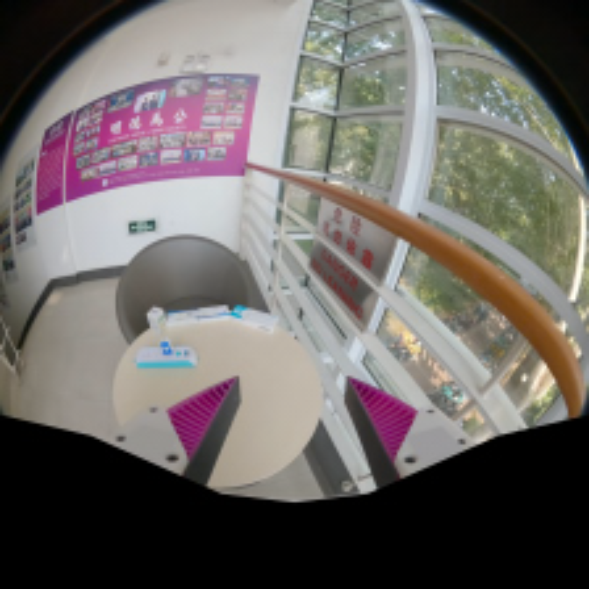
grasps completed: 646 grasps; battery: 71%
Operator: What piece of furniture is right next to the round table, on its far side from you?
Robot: A grey rounded chair
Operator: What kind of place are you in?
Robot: You are indoors, in a white-walled corner beside tall windows with trees outside.
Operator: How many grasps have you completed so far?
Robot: I have completed 646 grasps so far.
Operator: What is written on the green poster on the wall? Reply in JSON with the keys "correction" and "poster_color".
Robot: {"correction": "The large poster on the wall is not green; it is purple-pink, with white Chinese characters and many small photos.", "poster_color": "purple-pink"}
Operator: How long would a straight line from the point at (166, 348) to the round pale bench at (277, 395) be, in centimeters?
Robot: Just about 32.3 cm.
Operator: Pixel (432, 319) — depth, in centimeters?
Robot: I'd say 152.1 cm.
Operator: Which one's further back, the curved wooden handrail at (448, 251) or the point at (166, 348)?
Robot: The point at (166, 348) is more distant.
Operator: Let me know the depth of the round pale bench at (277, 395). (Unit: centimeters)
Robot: Estimated at 54.9 cm.
